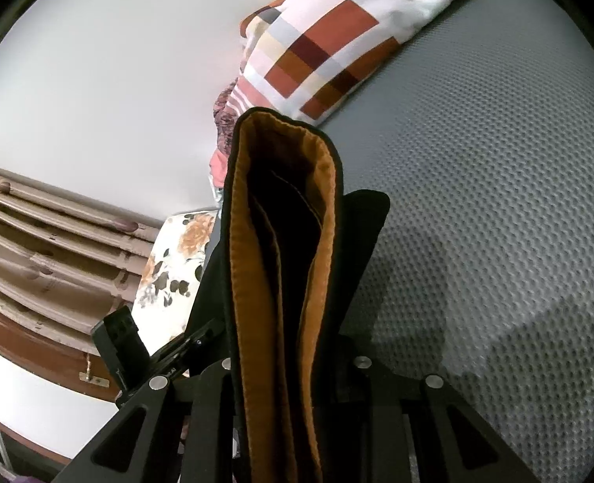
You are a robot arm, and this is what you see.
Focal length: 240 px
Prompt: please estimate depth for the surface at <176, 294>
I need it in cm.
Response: 70.4 cm

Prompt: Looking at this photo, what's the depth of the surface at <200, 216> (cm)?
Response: 86.4 cm

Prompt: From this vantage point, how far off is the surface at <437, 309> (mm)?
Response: 123 mm

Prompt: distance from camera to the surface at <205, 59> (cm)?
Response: 35.0 cm

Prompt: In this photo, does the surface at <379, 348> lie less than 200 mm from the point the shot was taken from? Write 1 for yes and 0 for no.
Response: 1

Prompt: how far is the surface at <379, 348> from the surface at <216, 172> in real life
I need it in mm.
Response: 472 mm

